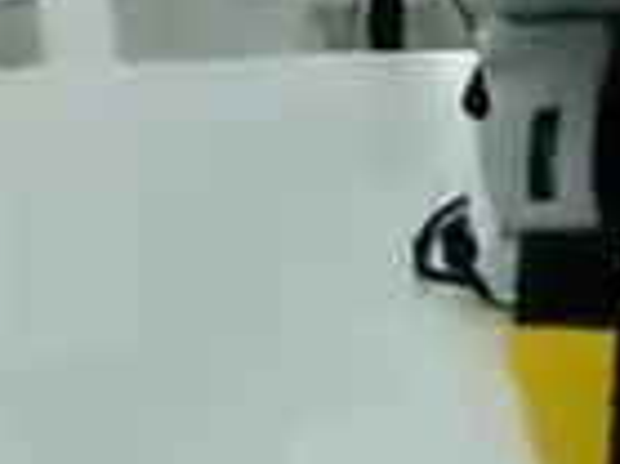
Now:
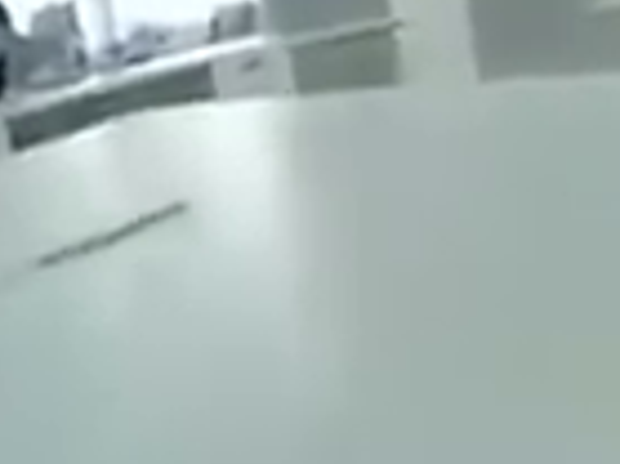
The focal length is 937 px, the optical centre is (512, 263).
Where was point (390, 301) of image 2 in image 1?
out of view
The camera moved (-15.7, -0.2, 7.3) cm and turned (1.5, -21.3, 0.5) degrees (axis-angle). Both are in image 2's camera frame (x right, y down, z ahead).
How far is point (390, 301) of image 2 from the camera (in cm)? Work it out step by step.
Match in image 1: out of view, so can't triangulate
Depth: about 33.8 cm
